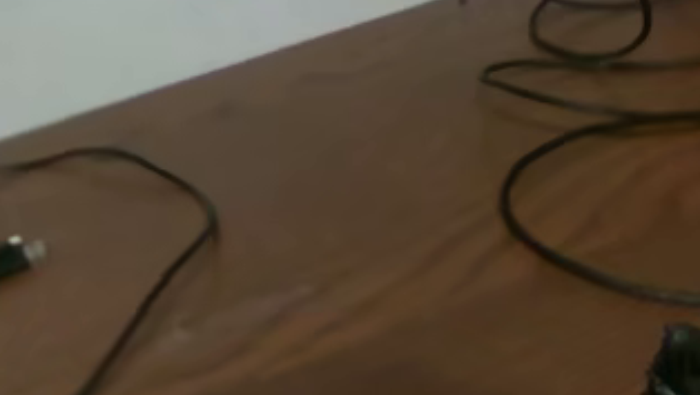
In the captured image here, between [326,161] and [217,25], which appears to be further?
[217,25]

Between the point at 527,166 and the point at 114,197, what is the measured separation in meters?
0.264

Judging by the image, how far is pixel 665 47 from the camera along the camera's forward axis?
517 mm

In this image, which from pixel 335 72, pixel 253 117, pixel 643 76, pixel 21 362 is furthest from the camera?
pixel 335 72

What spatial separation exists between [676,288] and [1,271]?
1.192ft

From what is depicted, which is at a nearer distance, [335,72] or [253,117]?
[253,117]

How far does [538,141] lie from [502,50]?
0.433ft

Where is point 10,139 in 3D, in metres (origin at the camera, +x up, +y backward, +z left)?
(0.048, -0.580, 0.286)

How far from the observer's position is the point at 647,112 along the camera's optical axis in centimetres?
45.2

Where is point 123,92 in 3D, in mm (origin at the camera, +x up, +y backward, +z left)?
(90, -599, 194)

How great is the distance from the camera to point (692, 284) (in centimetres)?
33.7

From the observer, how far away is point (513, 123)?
0.470 meters

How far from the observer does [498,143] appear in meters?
0.454

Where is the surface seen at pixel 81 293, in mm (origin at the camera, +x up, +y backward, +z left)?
(-54, -397, 151)

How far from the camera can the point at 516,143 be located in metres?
0.451

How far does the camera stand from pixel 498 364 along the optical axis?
31.5 centimetres

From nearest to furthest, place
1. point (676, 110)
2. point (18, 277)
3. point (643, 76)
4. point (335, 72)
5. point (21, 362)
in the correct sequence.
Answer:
1. point (21, 362)
2. point (18, 277)
3. point (676, 110)
4. point (643, 76)
5. point (335, 72)

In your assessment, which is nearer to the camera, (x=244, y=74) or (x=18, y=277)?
(x=18, y=277)

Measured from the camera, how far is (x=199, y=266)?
0.401m

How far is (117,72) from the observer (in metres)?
0.588

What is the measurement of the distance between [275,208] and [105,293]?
0.359 ft

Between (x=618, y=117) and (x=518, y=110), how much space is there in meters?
0.060

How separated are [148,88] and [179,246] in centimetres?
23.5
